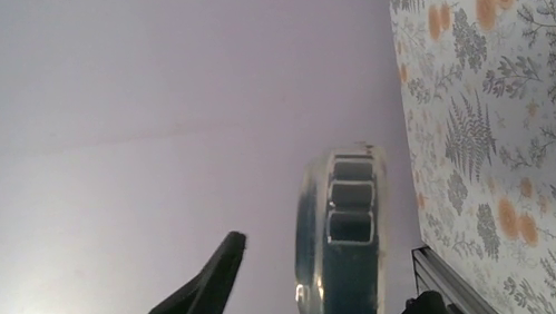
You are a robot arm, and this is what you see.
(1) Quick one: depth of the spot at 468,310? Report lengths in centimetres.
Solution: 58.2 centimetres
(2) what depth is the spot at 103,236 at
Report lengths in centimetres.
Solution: 85.6 centimetres
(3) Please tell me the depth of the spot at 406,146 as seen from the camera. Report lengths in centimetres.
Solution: 83.4 centimetres
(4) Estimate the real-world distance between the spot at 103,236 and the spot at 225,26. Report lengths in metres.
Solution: 0.413 metres
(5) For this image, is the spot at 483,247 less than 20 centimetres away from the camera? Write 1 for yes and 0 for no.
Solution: 0
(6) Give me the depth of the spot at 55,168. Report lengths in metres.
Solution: 0.841 metres
